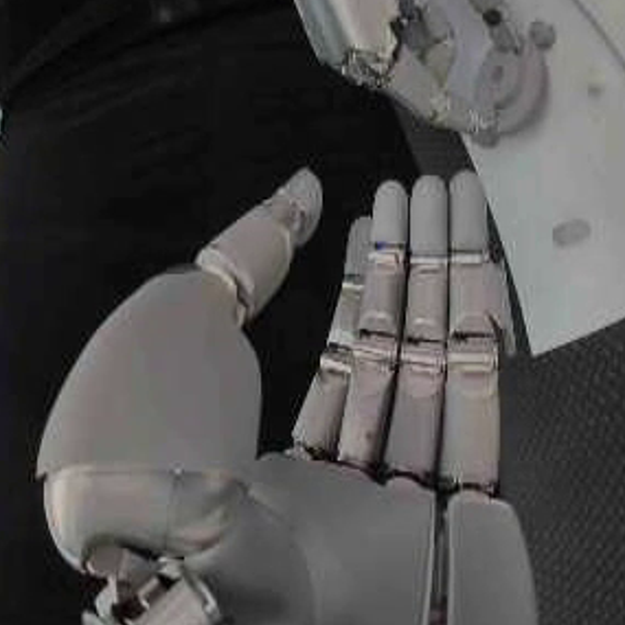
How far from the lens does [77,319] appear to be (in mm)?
662

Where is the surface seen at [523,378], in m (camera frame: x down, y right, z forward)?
(0.051, 0.199, 0.242)

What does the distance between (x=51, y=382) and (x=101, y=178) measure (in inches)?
21.96

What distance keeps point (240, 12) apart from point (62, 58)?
88.8 cm

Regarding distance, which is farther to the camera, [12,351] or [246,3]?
[246,3]

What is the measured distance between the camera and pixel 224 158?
2.698 feet

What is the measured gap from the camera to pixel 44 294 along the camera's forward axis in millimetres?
673

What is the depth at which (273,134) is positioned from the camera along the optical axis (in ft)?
2.808

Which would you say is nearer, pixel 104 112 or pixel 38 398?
pixel 38 398

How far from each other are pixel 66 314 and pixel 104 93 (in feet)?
2.695

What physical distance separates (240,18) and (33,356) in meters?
1.352

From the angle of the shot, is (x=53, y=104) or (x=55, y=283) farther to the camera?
(x=53, y=104)

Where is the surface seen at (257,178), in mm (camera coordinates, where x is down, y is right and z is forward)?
(-307, -154, 807)

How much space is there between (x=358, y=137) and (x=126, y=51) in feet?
3.768

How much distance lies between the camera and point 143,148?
832mm

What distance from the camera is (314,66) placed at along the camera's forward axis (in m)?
0.935

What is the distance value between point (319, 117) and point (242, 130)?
0.824 ft

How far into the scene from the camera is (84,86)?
0.940 meters

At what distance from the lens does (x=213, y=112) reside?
2.880 ft

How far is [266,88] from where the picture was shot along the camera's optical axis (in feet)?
3.001

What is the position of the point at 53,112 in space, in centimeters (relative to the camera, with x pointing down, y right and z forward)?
(-72.4, -116.6, 89.9)
